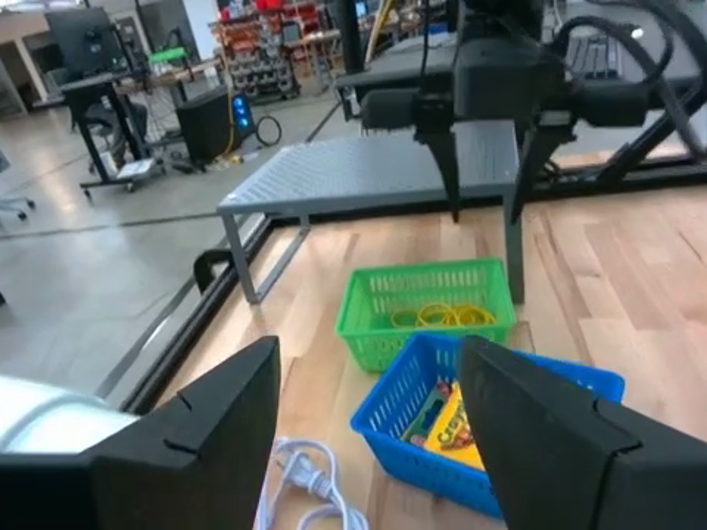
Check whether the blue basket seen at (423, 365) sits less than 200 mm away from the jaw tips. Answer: No
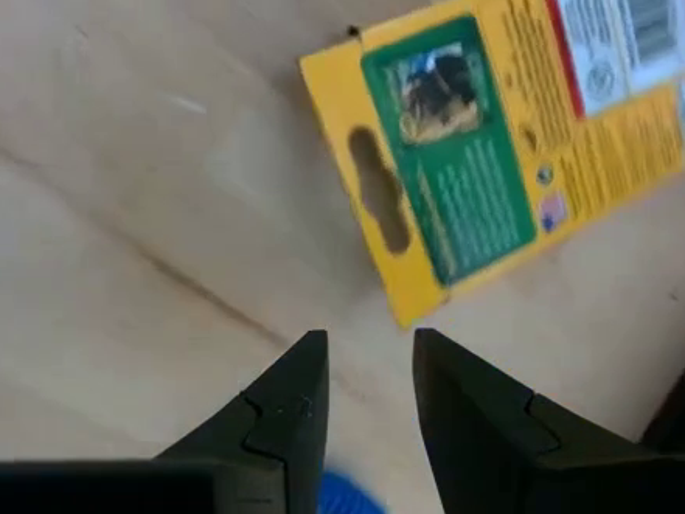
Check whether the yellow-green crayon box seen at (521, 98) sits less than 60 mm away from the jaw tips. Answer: No
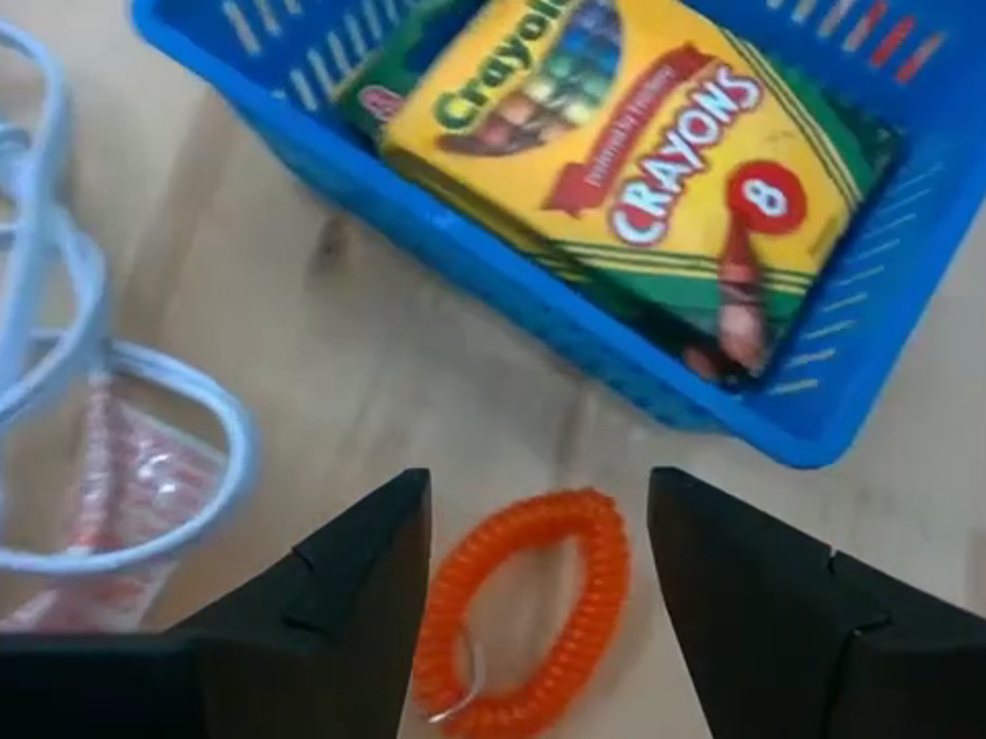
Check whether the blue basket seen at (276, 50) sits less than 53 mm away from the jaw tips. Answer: No
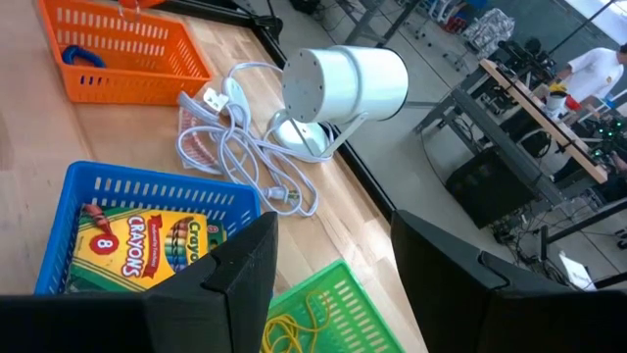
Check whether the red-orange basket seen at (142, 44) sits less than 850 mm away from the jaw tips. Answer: Yes
